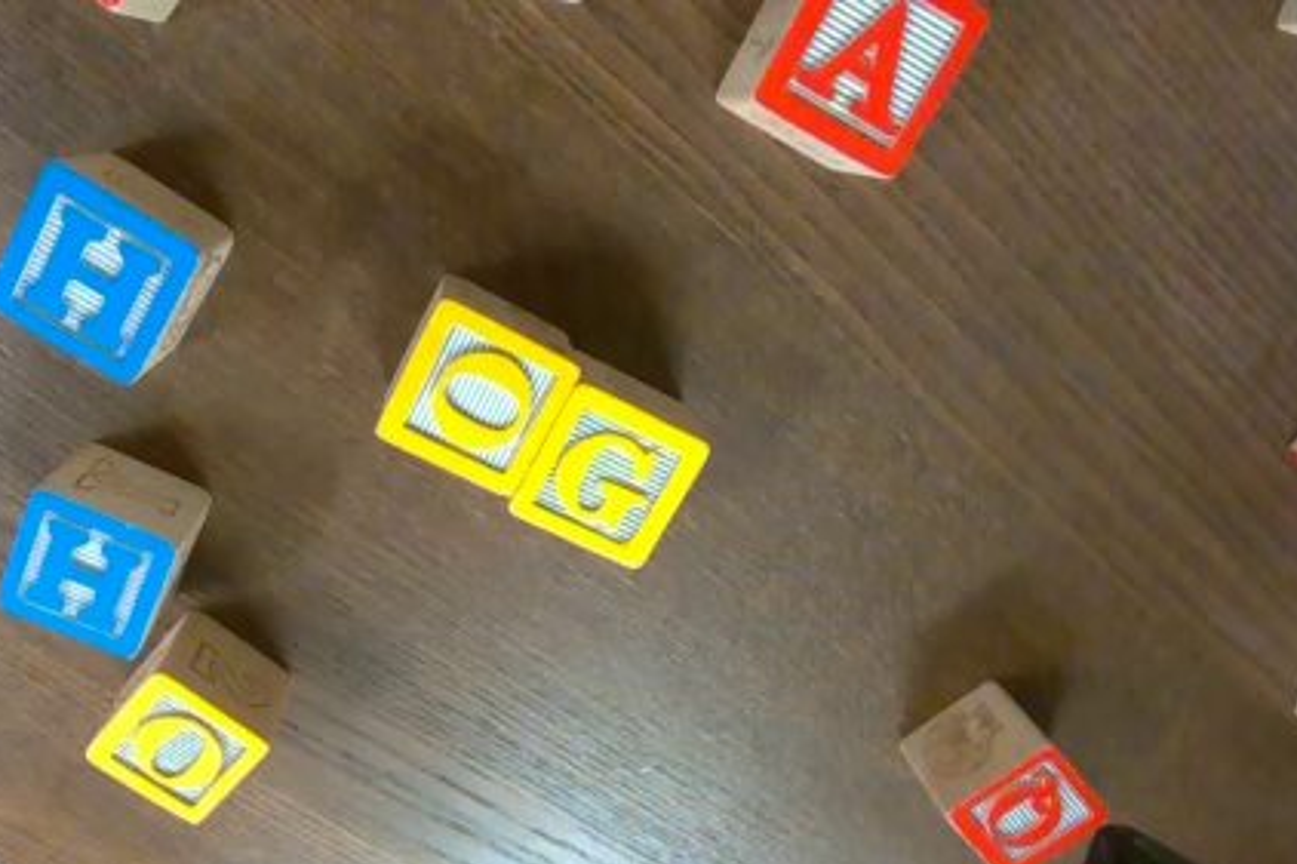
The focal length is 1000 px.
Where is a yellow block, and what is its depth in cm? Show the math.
Location: (619, 465)
Opposite edges: (541, 443), (675, 511)
Size in pixels = sqrt((675 - 541)^2 + (511 - 443)^2) = 150 px
True size ≈ 3.1 cm
Depth = focal length * true size / size in pixels = 1000 * 3.1 / 150 = 20.7 cm
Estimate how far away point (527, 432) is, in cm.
19.5
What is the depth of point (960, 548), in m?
0.242
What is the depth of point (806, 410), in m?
0.228
